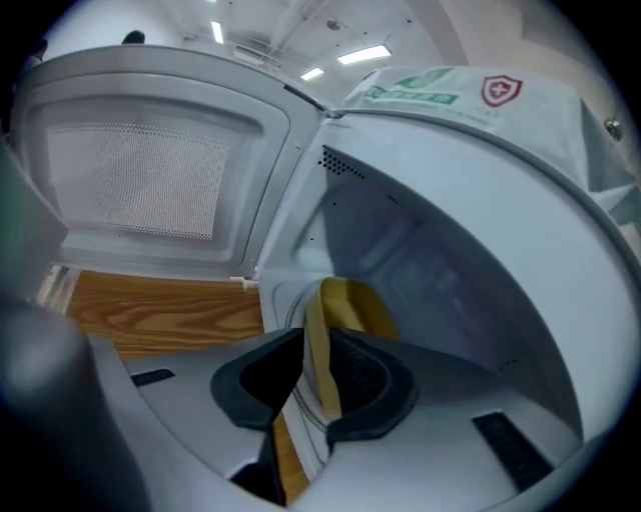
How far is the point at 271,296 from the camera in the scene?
217 mm

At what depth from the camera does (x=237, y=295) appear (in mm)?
225

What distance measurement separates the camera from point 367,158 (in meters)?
0.077

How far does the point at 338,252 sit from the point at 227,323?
0.210 m

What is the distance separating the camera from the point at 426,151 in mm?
48

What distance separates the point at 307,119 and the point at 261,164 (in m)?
0.058

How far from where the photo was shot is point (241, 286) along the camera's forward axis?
0.241 meters

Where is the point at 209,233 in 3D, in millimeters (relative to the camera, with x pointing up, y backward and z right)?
(24, -159, -129)

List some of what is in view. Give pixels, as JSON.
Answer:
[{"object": "yellow container", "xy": [352, 305]}]

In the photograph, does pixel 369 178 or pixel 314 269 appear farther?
pixel 314 269

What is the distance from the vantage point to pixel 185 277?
17.7 centimetres

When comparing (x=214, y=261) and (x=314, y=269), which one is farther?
(x=314, y=269)

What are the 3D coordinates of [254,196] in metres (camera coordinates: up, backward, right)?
(0.060, -0.146, -0.065)

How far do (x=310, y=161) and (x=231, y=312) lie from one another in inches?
8.88

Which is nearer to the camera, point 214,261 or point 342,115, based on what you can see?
point 342,115

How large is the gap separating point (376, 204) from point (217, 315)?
0.278 m

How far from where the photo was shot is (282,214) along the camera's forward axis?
0.560 feet

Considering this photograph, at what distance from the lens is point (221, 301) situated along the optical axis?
0.203 metres
